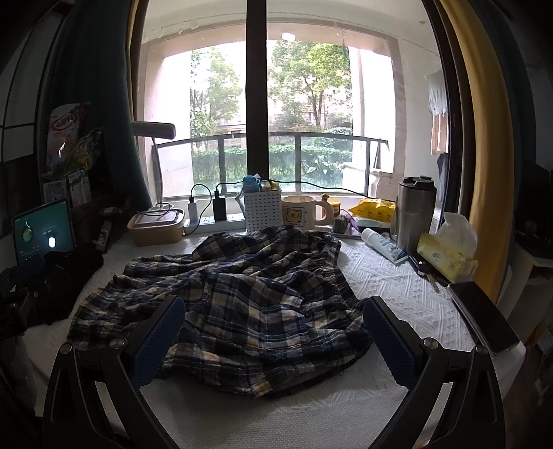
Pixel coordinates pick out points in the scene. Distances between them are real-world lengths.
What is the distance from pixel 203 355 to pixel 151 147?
2.319 meters

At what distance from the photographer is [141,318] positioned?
20.8cm

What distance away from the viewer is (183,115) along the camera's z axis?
182.8 cm

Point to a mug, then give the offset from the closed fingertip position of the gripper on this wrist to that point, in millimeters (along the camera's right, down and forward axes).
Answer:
(301, 214), offset (68, -93, 425)

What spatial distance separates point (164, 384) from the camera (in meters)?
0.168

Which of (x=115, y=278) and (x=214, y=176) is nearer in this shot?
(x=115, y=278)

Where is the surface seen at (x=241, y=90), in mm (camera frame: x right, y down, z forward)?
(-352, -1527, 1834)

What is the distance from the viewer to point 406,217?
0.376 metres

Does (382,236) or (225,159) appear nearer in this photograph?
(382,236)

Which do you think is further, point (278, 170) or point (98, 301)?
point (278, 170)

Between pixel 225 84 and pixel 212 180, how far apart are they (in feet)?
3.537

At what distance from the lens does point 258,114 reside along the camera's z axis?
0.568 m

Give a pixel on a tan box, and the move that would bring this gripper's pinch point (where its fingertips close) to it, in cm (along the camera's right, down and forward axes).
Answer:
(156, 226), offset (-30.3, -6.1, 35.3)

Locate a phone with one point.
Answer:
(484, 318)

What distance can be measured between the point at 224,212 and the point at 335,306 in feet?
1.448

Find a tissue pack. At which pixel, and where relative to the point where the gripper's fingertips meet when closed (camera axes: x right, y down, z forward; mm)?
[446,252], offset (303, -8, 158)

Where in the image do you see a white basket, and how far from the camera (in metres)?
[263, 211], 0.535 metres

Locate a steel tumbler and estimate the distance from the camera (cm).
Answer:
(415, 211), 35.6 cm

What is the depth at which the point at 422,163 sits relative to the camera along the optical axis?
1604 millimetres

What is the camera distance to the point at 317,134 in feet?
6.360

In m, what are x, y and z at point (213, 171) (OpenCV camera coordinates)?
(-0.620, -0.657, 2.041)

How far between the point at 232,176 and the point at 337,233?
5.875ft

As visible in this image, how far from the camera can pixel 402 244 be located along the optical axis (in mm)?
402
